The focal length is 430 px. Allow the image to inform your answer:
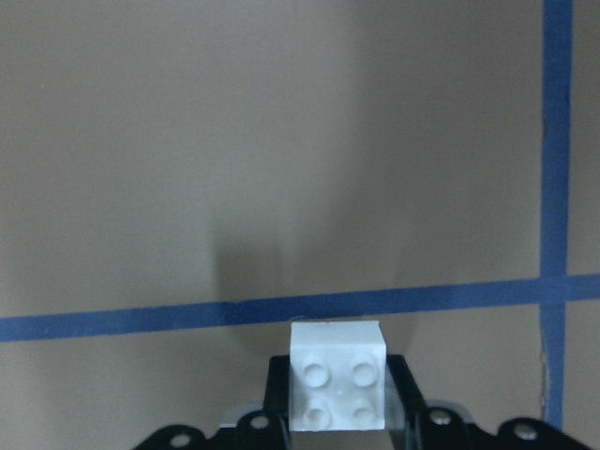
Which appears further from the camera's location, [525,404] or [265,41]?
[525,404]

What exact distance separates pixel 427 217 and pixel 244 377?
9.4 cm

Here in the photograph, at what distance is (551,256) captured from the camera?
16.2cm

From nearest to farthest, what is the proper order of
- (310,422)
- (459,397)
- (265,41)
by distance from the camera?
(310,422)
(265,41)
(459,397)

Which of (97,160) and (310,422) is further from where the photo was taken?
(97,160)

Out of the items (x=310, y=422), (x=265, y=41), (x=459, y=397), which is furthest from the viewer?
(x=459, y=397)

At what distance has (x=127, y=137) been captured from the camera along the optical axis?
156 mm

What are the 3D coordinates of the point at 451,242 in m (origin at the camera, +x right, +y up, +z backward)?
(0.055, -0.006, -0.162)

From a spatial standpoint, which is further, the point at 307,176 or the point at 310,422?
the point at 307,176

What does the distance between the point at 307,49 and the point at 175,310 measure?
108 mm

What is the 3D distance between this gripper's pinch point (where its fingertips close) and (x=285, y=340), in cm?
2.5

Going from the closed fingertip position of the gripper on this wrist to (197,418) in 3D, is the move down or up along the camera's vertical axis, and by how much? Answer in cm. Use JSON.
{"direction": "down", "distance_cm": 2.0}

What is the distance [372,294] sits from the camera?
0.166 metres

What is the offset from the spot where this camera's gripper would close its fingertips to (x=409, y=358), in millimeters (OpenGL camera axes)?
(29, 6, -10)

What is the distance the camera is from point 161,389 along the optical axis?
17.4 cm

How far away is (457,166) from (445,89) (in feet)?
0.089

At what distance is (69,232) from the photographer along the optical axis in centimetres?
16.3

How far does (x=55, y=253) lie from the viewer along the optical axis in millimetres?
164

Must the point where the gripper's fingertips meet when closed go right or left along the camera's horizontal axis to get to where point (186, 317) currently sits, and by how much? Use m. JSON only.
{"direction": "left", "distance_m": 0.057}

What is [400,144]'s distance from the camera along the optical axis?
0.511ft

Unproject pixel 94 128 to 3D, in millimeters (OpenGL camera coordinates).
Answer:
(-75, 35, -156)

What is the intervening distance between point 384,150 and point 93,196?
0.354 feet

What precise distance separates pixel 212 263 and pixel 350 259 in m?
0.052

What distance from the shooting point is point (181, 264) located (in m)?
0.164

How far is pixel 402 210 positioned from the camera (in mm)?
160

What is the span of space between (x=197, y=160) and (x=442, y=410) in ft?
0.369

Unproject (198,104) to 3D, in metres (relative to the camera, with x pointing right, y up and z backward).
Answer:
(-0.037, 0.043, -0.154)
